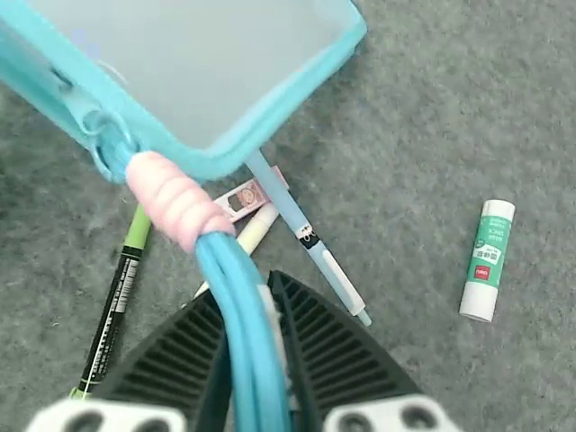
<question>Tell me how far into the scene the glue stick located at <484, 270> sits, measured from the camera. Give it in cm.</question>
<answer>In this image, the depth of the glue stick located at <484, 270> is roughly 26.4 cm.</answer>
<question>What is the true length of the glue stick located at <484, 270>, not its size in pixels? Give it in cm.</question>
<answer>The object referred to as the glue stick located at <484, 270> is roughly 8.2 cm long.</answer>
